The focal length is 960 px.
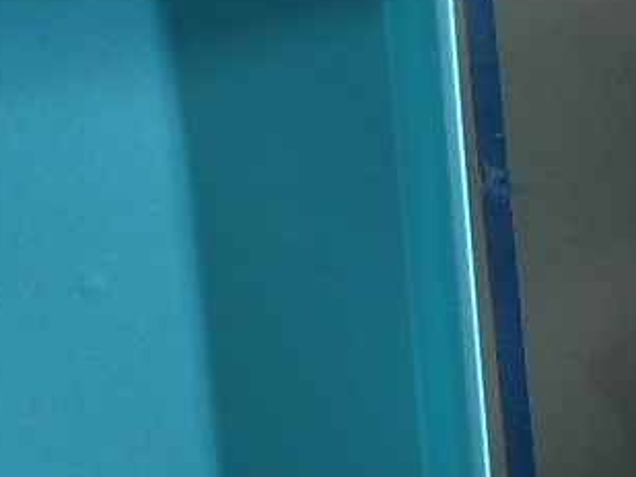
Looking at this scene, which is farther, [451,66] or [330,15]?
[330,15]

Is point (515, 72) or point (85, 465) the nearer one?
point (515, 72)

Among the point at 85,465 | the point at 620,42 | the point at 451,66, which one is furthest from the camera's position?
the point at 85,465

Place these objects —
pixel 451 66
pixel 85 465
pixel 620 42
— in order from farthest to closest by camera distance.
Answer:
pixel 85 465
pixel 620 42
pixel 451 66

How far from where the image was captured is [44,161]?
13.04 inches

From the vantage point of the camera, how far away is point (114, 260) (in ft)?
1.099

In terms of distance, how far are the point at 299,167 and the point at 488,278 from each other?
0.076m

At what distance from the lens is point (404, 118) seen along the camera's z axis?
0.315m

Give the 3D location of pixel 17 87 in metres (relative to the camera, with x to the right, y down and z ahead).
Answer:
(-0.103, -0.052, 0.328)

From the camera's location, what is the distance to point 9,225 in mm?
334

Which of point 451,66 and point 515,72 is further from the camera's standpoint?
point 515,72

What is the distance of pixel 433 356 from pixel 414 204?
50 mm

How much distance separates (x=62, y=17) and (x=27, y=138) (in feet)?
0.143

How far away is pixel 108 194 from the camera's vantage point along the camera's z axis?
33.2 cm

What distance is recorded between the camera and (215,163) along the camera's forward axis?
0.329m

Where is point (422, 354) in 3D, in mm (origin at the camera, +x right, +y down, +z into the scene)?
(35, 39, 321)

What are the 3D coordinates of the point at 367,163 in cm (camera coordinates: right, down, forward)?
(1.7, -2.6, 32.8)

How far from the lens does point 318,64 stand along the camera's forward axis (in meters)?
0.324

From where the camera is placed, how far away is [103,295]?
33.7cm

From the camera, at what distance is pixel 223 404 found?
340 mm

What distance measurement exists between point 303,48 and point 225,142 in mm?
42

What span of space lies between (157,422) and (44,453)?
43mm
